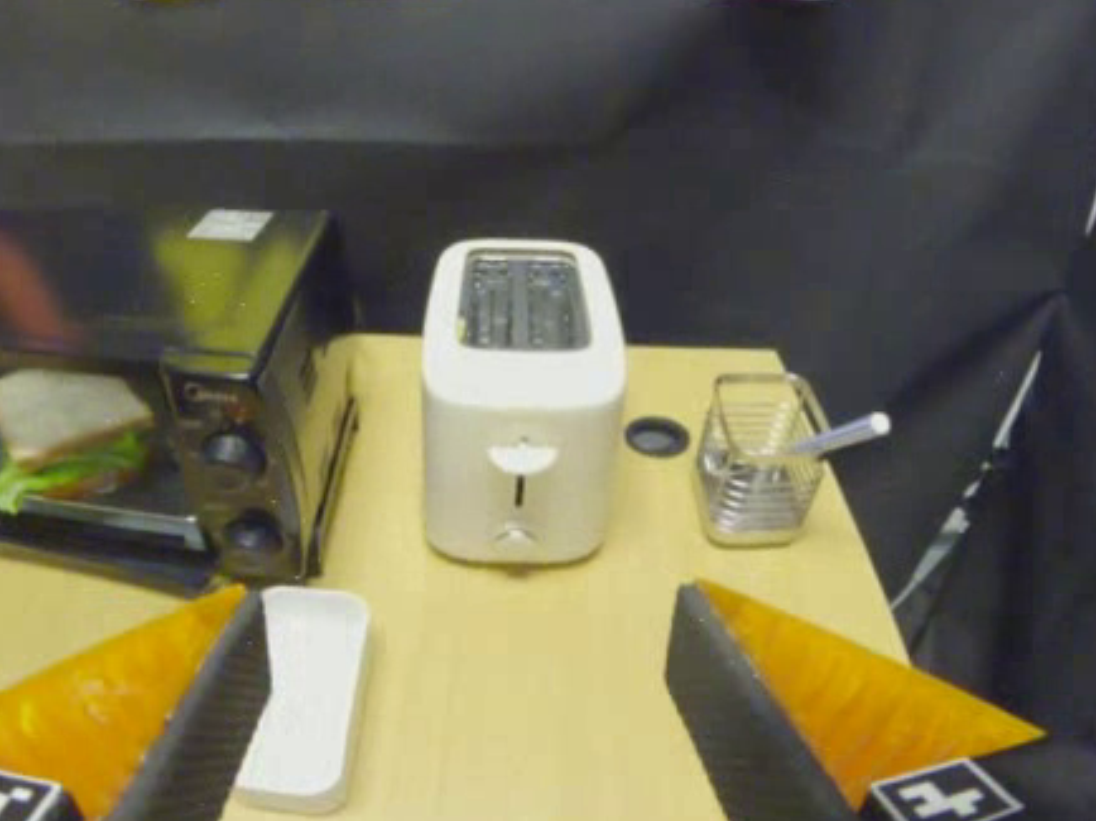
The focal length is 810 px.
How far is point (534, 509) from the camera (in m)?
0.471
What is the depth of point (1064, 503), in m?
0.683
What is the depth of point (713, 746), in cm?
10.7
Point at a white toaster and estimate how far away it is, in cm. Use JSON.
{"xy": [521, 304], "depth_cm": 52.4}
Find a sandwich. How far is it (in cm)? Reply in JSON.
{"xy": [74, 418], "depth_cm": 50.0}
